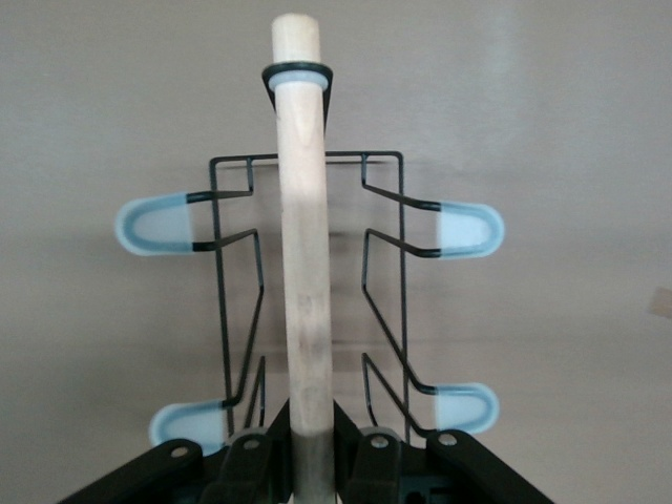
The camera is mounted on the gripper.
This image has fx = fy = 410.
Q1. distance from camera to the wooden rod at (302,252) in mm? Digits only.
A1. 122

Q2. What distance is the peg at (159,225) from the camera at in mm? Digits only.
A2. 145

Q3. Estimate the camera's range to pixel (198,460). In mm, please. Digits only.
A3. 114

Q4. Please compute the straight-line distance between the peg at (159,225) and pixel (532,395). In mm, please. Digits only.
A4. 335

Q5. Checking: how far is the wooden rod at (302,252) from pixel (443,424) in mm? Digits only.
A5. 95

